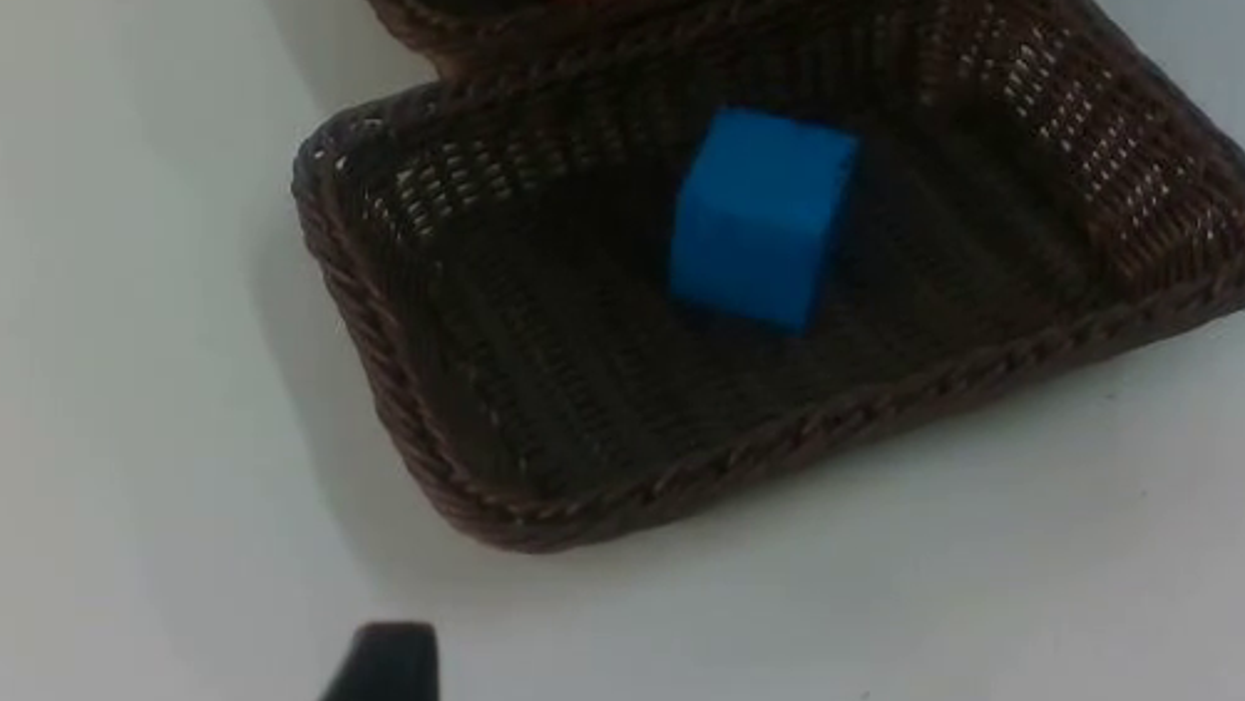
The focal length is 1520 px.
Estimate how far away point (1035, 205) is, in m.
0.56
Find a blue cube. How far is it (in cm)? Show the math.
Location: (766, 180)
Opposite edges: (730, 311), (784, 119)
Span in pixels = sqrt((784 - 730)^2 + (311 - 119)^2) = 199 px
Real span: about 6.8 cm
Depth = focal length * real span / span in pixels = 1520 * 6.8 / 199 = 51.9 cm
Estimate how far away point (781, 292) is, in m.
0.52
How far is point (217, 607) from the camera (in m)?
0.49
